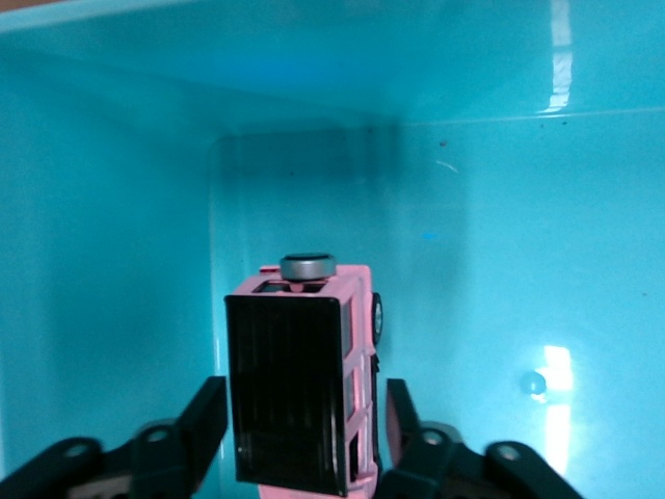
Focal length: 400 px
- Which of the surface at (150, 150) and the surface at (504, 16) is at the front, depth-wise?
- the surface at (504, 16)
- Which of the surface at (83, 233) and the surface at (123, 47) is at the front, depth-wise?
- the surface at (123, 47)
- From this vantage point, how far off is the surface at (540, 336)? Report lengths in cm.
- 16.8 cm
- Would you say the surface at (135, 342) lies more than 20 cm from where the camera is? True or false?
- false
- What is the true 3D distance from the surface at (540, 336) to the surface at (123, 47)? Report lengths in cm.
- 18.2 cm
